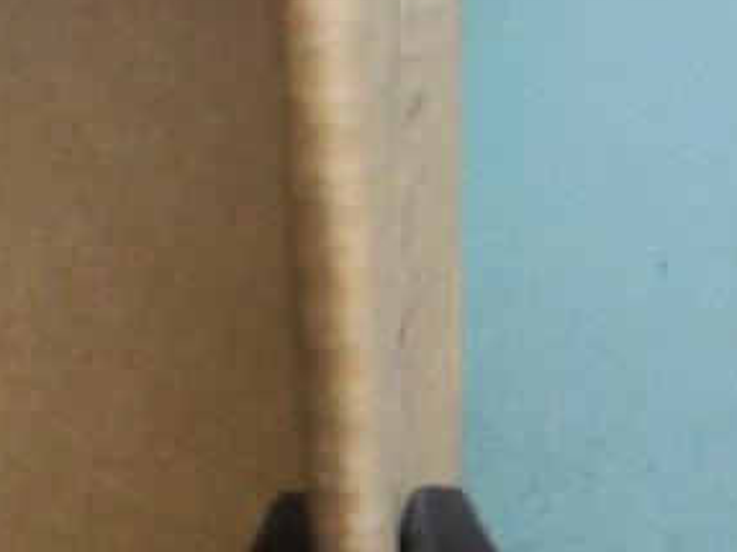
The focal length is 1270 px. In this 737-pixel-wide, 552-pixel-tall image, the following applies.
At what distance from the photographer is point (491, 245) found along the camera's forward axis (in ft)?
1.415

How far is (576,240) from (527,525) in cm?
9.8

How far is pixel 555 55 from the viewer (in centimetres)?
45.7

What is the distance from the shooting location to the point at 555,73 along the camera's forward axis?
0.454 meters

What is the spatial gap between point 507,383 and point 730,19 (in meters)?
0.161

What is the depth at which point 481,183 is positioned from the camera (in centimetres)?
44.0

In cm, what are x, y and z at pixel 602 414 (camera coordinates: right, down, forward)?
(7.5, 4.4, 40.8)

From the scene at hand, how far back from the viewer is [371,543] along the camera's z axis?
0.307ft

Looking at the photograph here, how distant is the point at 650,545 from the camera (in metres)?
0.393

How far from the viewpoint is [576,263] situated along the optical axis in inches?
16.83

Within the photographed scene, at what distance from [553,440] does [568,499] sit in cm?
1.9

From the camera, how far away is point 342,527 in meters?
0.092

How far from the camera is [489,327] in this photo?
420 millimetres

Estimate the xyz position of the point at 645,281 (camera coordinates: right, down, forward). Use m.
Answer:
(0.092, 0.002, 0.424)

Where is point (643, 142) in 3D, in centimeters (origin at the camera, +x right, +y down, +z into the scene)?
(9.6, -4.7, 44.3)
